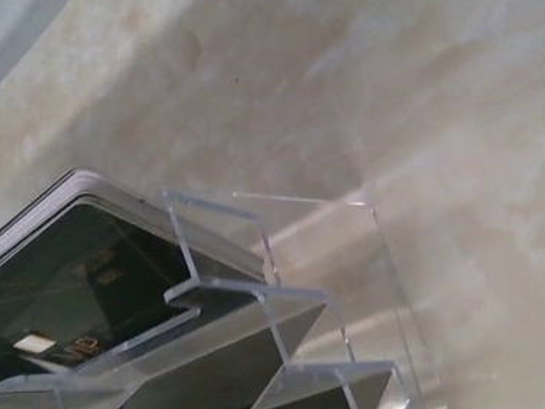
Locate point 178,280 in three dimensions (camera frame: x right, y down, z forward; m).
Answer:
(-0.023, 0.019, 0.141)

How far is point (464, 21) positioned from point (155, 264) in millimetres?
131

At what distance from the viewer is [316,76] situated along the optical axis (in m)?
0.23

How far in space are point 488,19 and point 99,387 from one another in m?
0.18

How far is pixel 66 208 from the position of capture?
0.12m

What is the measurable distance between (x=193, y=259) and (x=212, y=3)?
169mm

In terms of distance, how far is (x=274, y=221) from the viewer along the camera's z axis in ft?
0.78

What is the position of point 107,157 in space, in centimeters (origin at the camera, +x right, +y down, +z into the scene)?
(-8.7, -2.4, 30.7)

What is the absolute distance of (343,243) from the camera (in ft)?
0.71

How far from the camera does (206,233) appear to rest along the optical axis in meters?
0.14

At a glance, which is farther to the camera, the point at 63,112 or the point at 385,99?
the point at 63,112

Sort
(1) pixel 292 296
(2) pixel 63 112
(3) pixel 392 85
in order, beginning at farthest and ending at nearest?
(2) pixel 63 112 > (3) pixel 392 85 > (1) pixel 292 296

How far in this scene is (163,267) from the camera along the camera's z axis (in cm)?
13.7

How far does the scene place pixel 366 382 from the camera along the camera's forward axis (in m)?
0.16

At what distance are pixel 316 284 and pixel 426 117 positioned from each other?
0.249ft

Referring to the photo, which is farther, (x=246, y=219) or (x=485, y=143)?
(x=246, y=219)

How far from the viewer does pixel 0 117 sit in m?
0.38
